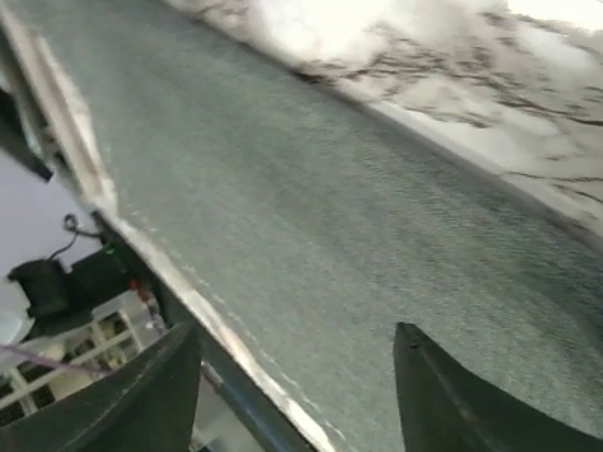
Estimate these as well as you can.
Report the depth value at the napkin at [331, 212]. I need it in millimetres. 229 mm
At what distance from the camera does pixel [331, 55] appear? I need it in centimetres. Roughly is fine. 18 cm
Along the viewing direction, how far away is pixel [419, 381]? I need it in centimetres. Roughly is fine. 11 cm
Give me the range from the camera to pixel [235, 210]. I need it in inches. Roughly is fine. 13 in
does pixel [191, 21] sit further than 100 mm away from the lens Yes
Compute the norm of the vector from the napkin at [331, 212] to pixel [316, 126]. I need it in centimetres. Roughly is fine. 4 cm
